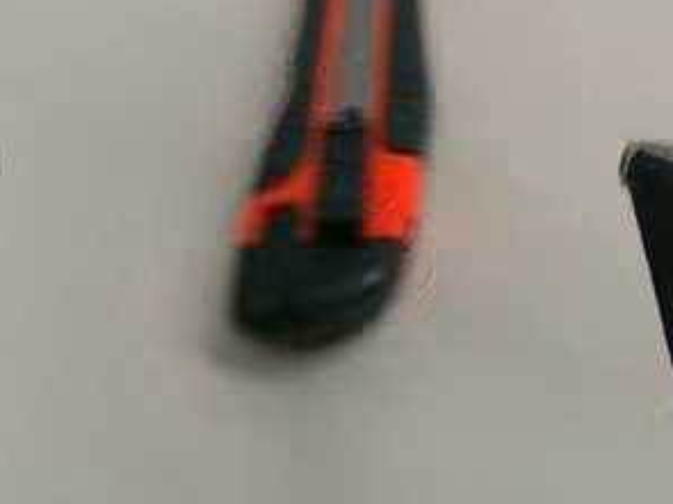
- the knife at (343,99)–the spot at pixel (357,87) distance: 0.2 inches
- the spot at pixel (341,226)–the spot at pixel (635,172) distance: 4.0 inches
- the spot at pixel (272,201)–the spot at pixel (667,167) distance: 4.8 inches
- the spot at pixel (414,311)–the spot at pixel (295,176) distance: 1.7 inches
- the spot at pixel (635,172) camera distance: 3.9 inches
